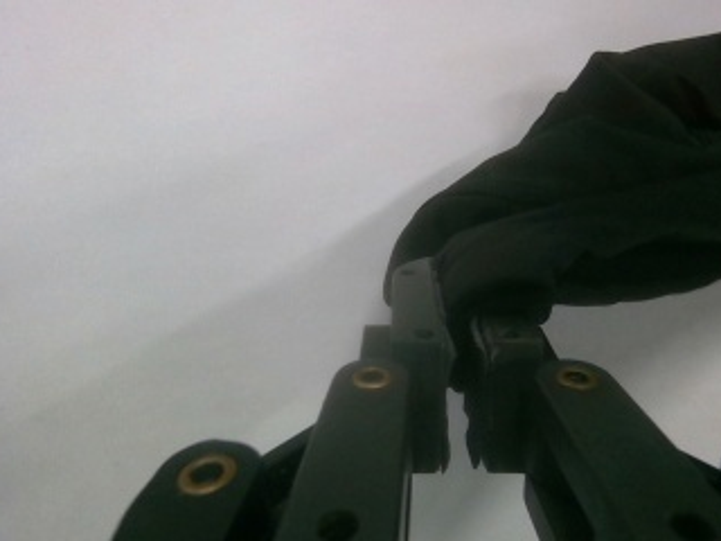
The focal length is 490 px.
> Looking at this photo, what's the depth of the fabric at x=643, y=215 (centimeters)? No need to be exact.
14 cm.
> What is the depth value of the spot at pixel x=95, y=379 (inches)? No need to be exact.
5 in.
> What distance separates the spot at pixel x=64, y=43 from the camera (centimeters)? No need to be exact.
21 cm.
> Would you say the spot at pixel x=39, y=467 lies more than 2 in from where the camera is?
Yes.
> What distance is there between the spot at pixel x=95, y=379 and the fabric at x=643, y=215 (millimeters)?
163 mm.
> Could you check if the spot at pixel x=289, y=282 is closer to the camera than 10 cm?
No.
